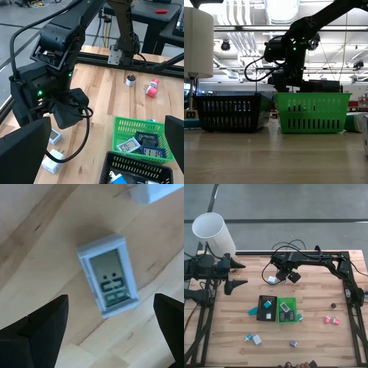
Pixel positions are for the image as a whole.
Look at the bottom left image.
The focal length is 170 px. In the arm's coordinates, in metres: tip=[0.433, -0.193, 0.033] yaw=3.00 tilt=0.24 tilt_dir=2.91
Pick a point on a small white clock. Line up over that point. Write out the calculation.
Small white clock: pixel (108, 276)
Where the gripper would land: (105, 287)
Gap right in the image ≈ 0.003 m
Gap up in the image ≈ 0.009 m
Image right, in the arm's axes = (cos(yaw), sin(yaw)) = (cos(3.00), sin(3.00)) = (-0.990, 0.141)
Image up, in the arm's axes = (-sin(yaw), cos(yaw)) = (-0.141, -0.990)
Move = gap right × image right + gap up × image up = 0.003 × (-0.990, 0.141) + 0.009 × (-0.141, -0.990) = (-0.004, -0.008) m
Goal = tip + move = (0.433, -0.193) + (-0.004, -0.008) = (0.429, -0.201) m
Length of the move = √((-0.004)² + (-0.008)²) = 0.009 m
Already lined up (within 0.02 m)? 0.009 < 0.02, so yes
